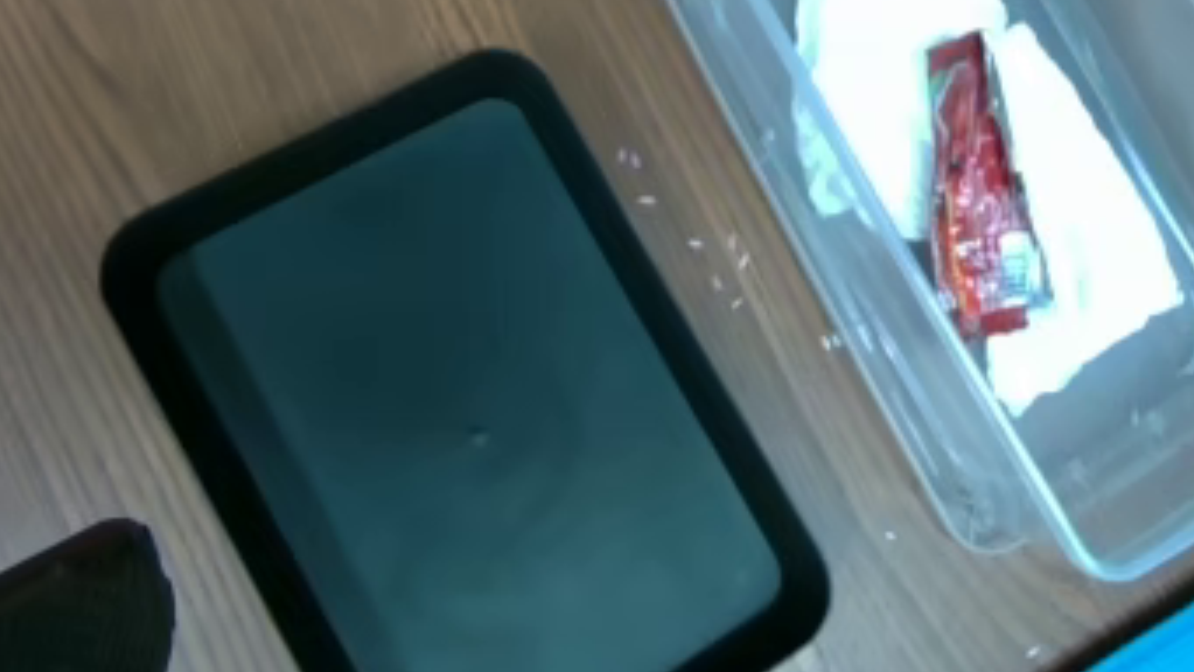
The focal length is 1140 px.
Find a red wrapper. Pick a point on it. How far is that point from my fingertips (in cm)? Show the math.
Where the fingertips would meet: pixel (706, 588), depth ≈ 9.5 cm
Red wrapper: pixel (989, 274), depth ≈ 49.8 cm
Ahead = object depth - fingertip depth = 49.8 - 9.5 = 40.3 cm
Right of the fingertips ≈ 12.0 cm
Down from the fingertips ≈ 0.5 cm
Total distance = sqrt(ahead^2 + right^2 + down^2) = sqrt(40.3^2 + 12.0^2 + 0.5^2) = 42.1 cm
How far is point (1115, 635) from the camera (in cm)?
51.0
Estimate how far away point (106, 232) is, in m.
0.453
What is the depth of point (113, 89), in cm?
46.5
